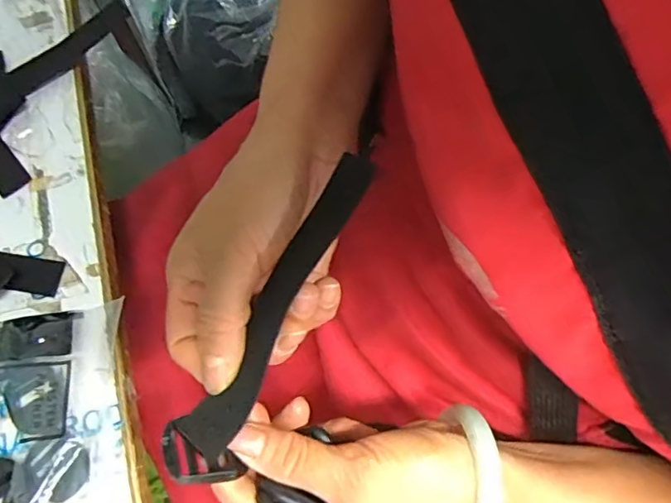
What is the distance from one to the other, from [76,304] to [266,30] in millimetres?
559

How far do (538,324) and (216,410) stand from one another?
14.1 cm

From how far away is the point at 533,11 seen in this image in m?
0.183

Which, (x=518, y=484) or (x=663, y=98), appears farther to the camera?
(x=518, y=484)

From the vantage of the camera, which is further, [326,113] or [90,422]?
[90,422]

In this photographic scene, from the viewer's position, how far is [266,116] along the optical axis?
24.9 centimetres

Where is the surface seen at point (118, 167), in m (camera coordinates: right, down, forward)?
(-0.274, -0.106, 0.682)

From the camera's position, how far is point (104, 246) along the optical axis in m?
0.363

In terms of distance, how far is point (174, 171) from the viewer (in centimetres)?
45.0

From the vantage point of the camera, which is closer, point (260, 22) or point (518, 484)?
point (518, 484)

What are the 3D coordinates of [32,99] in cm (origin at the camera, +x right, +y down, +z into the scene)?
(-22.1, -11.1, 39.3)

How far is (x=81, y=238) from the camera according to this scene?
1.180 ft

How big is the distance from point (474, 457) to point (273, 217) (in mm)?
142

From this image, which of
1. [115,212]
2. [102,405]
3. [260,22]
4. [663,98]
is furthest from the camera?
[260,22]

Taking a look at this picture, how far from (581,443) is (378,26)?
0.251m

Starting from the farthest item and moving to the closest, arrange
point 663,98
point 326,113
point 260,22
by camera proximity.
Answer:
point 260,22, point 326,113, point 663,98

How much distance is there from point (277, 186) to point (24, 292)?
8.54 inches

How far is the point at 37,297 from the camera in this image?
349mm

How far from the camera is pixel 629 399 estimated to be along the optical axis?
8.47 inches

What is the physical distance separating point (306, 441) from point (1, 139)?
1.025ft

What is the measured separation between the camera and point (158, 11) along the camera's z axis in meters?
0.864

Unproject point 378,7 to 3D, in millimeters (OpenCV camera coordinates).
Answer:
(24, -134, 295)

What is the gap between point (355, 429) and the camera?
27.4 cm
